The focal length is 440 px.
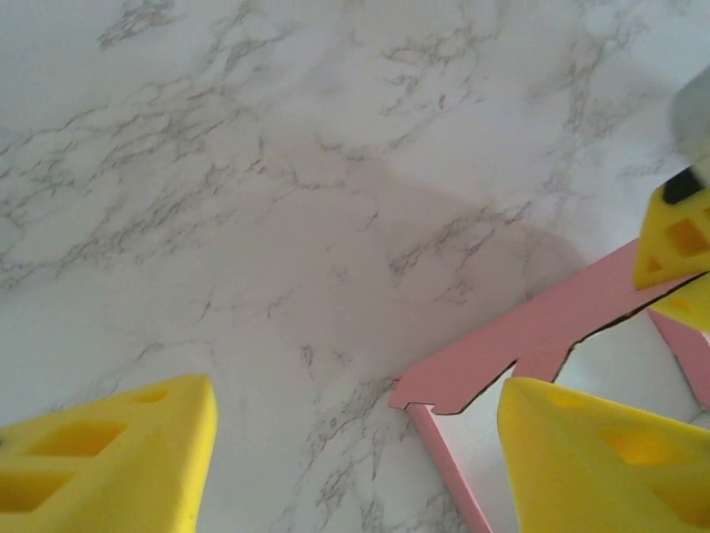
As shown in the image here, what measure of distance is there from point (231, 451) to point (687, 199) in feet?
0.822

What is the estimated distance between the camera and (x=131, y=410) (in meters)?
0.074

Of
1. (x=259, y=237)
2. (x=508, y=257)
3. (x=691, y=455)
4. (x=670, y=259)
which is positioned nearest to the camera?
(x=691, y=455)

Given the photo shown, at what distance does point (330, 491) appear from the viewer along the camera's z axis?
0.846ft

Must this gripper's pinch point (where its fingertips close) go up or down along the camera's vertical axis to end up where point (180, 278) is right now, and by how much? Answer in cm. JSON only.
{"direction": "up", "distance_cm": 2.1}

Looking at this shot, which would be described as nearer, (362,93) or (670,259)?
(670,259)

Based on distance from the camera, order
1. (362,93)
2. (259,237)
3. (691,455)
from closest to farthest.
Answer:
(691,455)
(259,237)
(362,93)

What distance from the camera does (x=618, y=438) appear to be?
0.070 meters

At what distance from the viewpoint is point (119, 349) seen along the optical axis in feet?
0.864

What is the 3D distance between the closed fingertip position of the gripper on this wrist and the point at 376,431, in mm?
192

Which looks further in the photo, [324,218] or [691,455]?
[324,218]

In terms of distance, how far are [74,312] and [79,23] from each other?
8.65 inches

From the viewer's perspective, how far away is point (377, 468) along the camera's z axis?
0.265 metres

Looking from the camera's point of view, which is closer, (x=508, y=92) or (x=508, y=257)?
(x=508, y=257)

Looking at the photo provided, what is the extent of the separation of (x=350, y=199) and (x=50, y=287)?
20.1 cm

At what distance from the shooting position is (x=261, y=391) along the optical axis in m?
0.268

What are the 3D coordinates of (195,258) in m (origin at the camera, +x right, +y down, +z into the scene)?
(-0.104, -0.004, 0.286)

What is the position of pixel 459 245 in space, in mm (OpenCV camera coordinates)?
(77, -14, 315)

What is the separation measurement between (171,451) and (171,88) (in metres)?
0.310

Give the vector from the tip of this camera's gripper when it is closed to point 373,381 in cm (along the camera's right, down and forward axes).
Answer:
(1.2, 4.5, 18.5)

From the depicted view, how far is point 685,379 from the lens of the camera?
31.1 cm

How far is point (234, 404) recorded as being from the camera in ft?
0.866

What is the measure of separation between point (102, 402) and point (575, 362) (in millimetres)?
305

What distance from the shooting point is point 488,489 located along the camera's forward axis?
10.66 inches

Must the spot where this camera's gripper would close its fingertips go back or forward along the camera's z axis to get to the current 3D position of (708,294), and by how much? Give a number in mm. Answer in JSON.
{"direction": "forward", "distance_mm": 21}

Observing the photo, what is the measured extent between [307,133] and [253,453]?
22.1 centimetres

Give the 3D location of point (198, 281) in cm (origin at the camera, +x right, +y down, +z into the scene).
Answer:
(-10.1, 1.1, 28.1)
